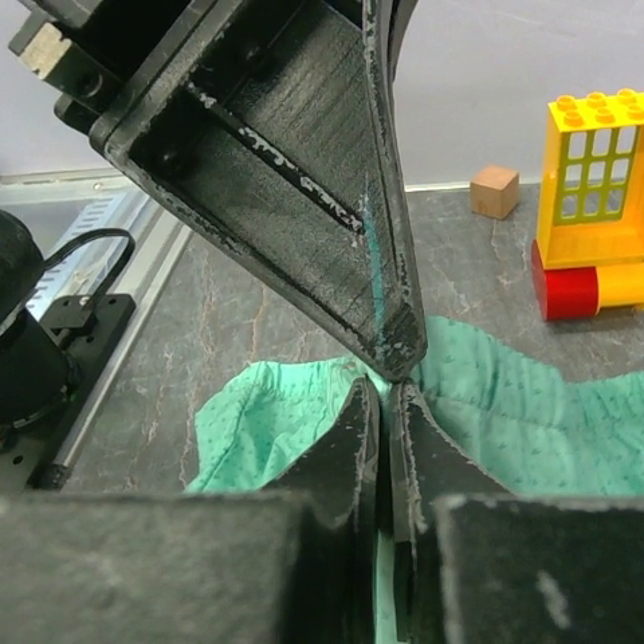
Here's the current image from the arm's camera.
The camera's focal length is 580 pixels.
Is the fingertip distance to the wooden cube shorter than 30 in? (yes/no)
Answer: Yes
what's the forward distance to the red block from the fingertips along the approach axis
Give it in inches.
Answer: 6.6
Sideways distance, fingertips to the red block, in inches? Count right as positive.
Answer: 4.3
